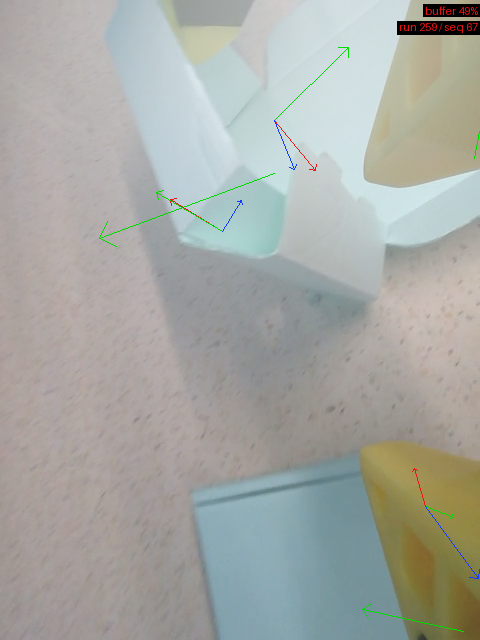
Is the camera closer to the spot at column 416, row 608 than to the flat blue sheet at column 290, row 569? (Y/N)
Y
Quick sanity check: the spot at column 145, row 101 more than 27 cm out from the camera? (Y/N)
N
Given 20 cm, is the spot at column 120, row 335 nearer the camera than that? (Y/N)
N
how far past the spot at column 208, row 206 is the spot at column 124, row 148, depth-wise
19.6 cm
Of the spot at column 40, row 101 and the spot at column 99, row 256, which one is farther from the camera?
the spot at column 40, row 101
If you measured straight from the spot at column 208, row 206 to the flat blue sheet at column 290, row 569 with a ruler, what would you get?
16.0 cm
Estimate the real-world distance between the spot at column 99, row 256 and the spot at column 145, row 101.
18.1 cm
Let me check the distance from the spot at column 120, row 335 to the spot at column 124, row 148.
16.7 cm
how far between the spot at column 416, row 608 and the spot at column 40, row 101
51.7 cm
